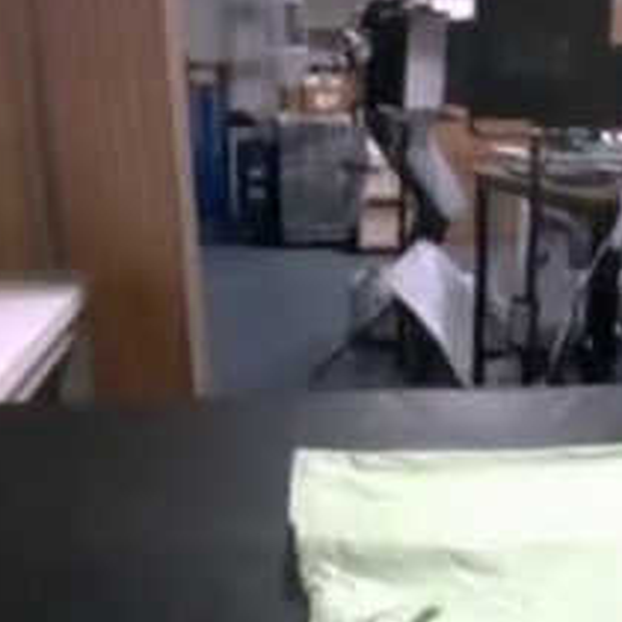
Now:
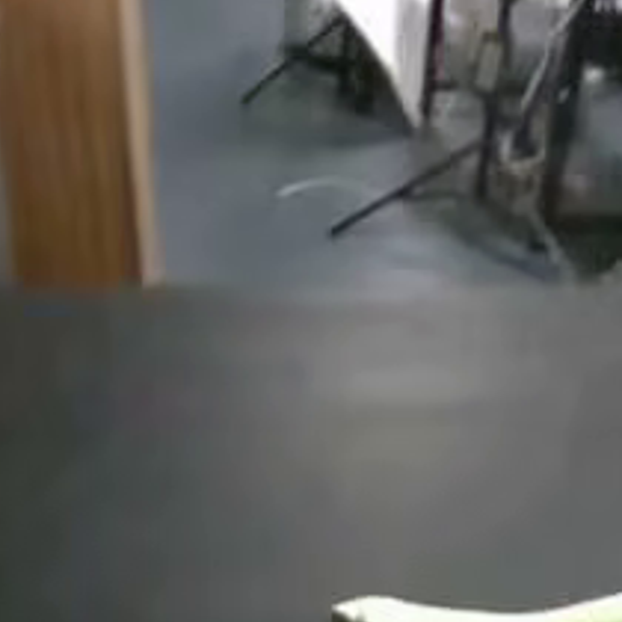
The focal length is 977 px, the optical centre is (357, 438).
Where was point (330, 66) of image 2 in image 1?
[389, 345]
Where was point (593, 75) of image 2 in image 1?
out of view
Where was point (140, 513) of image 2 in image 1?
[164, 499]
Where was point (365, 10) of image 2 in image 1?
[416, 292]
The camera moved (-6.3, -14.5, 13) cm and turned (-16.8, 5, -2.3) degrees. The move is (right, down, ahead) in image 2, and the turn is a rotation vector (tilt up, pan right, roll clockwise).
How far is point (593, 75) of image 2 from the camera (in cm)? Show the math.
In image 1: out of view, so can't triangulate
Depth by eye ≈ 365.9 cm
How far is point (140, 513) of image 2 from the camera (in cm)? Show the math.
In image 1: (164, 499)
Lens distortion: small
Corrected for the turn = (164, 499) rotated by (16.8, -5, 2.3) degrees = (70, 196)
Disparity in y = 196 − 513 = -317 px
Pixels from centre = 196 − 438 = -242 px
Depth = (focal length × move down − pixels from centre × move ahead) / disparity = (977 × (-14.5) − (-242) × 13) / (-317) = (-14166.5 − (-3146)) / (-317) = -11020.5 / (-317) = 34.8 cm
